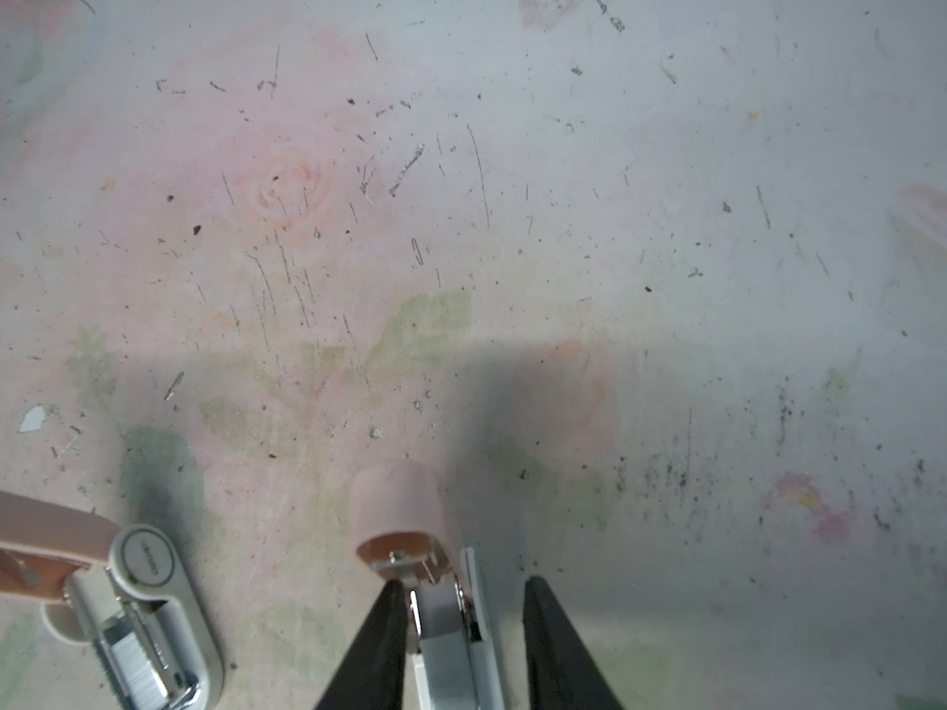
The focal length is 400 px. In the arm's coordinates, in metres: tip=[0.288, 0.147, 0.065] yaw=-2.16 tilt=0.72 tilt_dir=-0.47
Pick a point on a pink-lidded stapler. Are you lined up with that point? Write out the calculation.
Pink-lidded stapler: pixel (29, 565)
Spot straight below the gripper: (468, 558)
Error right in the image ≈ -0.134 m
Error up in the image ≈ 0.002 m
Image right, in the arm's axes = (cos(yaw), sin(yaw)) = (cos(-2.16), sin(-2.16)) = (-0.556, -0.831)
Image up, in the arm's axes = (-sin(yaw), cos(yaw)) = (0.831, -0.556)
Move = error right * image right + error up * image up = -0.134 * (-0.556, -0.831) + 0.002 * (0.831, -0.556) = (0.076, 0.110) m
New position = tip + move = (0.288, 0.147) + (0.076, 0.110) = (0.364, 0.257) m
Distance to move = sqrt(0.076^2 + 0.110^2) = 0.134 m
Lined up (within 0.02 m)? 0.134 >= 0.02, so no
